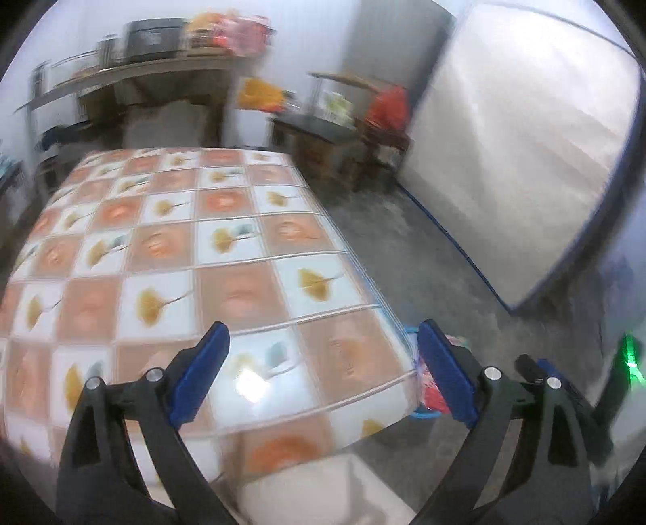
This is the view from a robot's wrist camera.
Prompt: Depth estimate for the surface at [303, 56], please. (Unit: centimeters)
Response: ~166.4 cm

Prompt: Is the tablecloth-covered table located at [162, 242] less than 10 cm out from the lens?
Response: No

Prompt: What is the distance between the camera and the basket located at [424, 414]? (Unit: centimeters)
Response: ~45.8 cm

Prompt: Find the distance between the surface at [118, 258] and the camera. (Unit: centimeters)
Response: ~25.8 cm

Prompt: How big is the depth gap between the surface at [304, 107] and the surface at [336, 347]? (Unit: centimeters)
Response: ~164.9 cm

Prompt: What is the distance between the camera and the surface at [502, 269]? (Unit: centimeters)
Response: ~112.2 cm

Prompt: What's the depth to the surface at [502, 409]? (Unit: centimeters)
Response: ~4.8 cm

